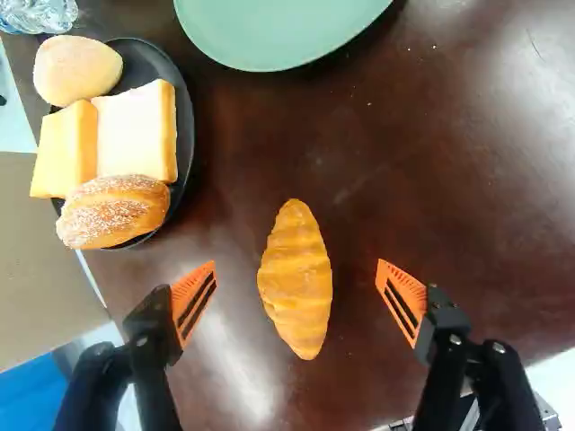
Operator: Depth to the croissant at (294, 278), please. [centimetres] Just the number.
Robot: 17.2
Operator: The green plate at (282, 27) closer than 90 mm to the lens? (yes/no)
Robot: no
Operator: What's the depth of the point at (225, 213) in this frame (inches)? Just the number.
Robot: 9.2
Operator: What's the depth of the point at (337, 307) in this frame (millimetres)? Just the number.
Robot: 205
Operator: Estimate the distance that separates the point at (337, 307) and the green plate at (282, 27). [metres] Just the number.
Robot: 0.275
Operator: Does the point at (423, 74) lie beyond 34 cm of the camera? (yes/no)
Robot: no
